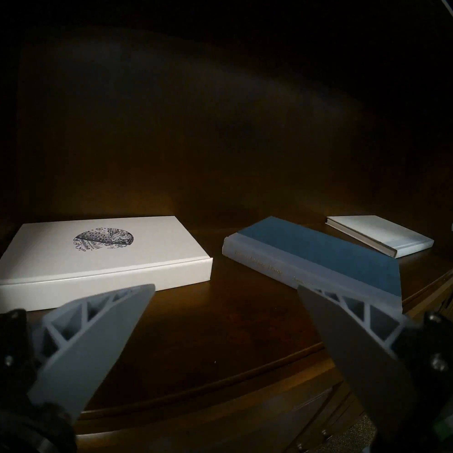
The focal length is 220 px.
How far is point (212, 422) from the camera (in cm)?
14.1
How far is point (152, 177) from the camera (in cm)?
35.4
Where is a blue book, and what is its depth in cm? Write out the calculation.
Position in the image: (322, 253)
Endpoints: (231, 234), (401, 291)
Apparent size = √((401 - 231)² + (291 - 234)²) = 179 px
Physical size ≈ 24.1 cm
Distance from the camera = focal length × physical size / apparent size = 220 × 24.1 / 179 = 29.6 cm
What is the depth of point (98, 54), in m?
0.253
